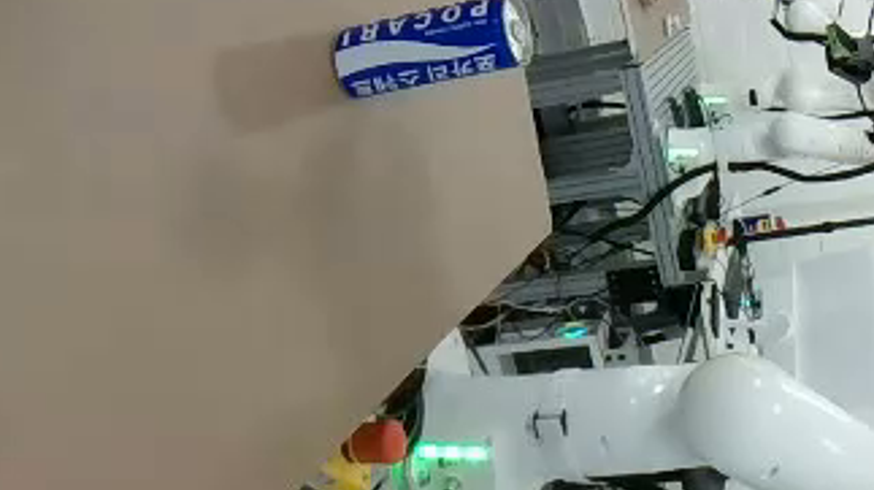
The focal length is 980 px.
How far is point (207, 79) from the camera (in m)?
0.512
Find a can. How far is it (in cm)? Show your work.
Pixel: (480, 36)
Endpoints: (335, 65), (529, 25)
Size in pixels = sqrt((529 - 335)^2 + (65 - 25)^2) = 198 px
Real size ≈ 13.7 cm
Depth = focal length * real size / size in pixels = 980 * 13.7 / 198 = 67.8 cm
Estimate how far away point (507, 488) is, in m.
1.004
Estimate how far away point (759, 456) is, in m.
0.853
